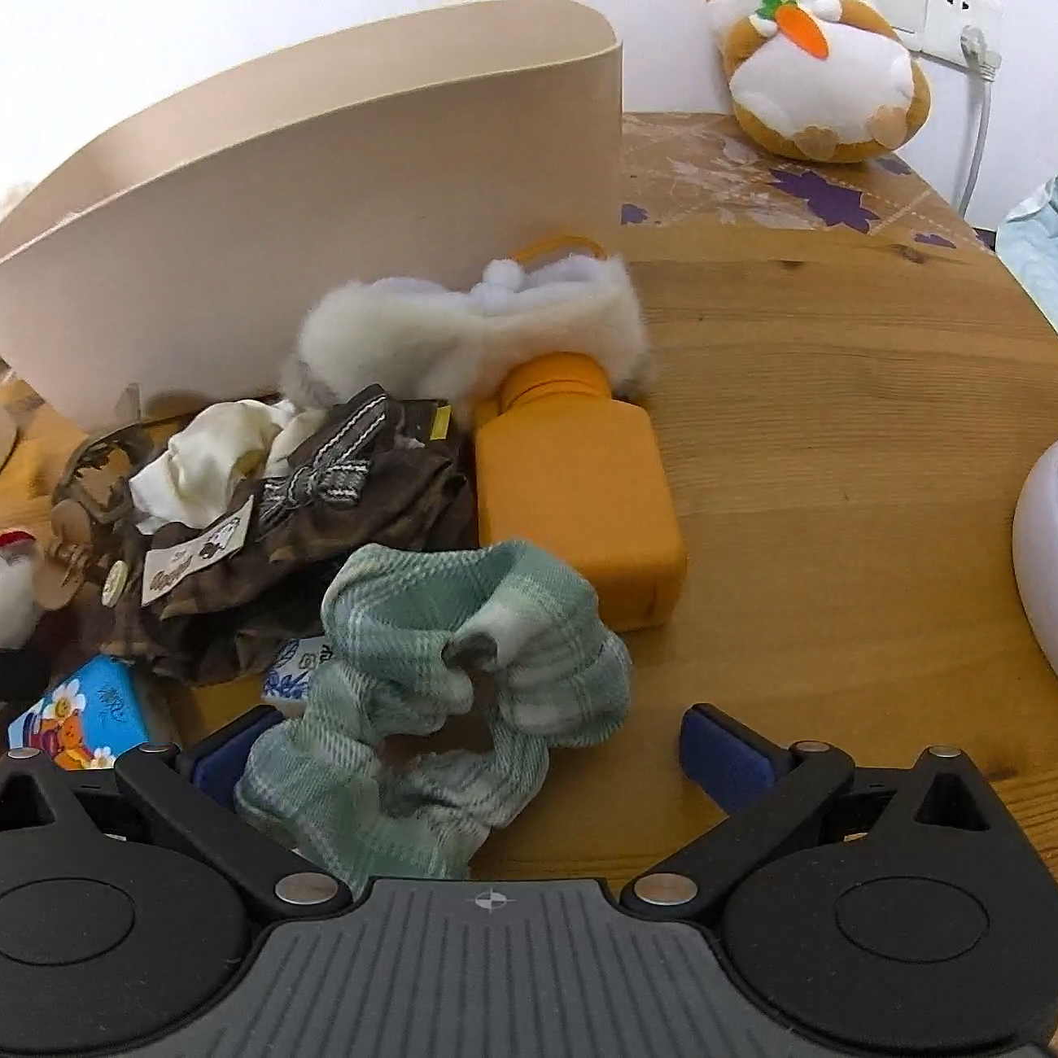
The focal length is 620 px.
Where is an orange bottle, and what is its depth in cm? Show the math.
Position in the image: (568, 461)
Edges: (478, 522), (664, 473)
Apparent size = √((664 − 478)² + (522 − 473)²) = 192 px
Real size ≈ 4.7 cm
Depth = focal length × real size / apparent size = 620 × 4.7 / 192 = 15.2 cm
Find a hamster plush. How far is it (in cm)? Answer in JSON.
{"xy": [826, 101], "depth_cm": 23.1}
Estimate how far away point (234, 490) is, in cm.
16.0
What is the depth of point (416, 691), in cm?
10.4
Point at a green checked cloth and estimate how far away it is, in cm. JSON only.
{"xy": [405, 618], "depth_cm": 10.4}
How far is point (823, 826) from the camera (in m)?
0.075
